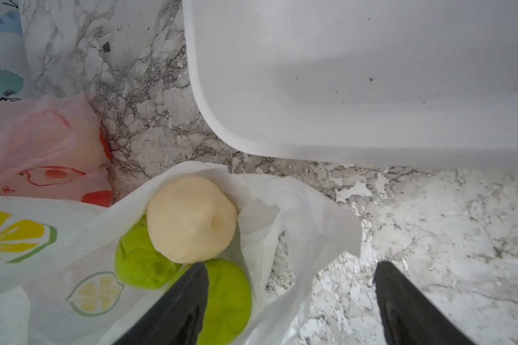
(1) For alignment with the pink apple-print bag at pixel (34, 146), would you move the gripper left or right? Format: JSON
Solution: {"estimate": "left"}
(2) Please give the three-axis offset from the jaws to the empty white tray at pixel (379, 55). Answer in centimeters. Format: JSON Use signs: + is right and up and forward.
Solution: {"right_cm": 6.2, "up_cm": 7.4, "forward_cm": 10.0}
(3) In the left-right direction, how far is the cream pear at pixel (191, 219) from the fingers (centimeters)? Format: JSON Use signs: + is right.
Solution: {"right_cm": -7.1}
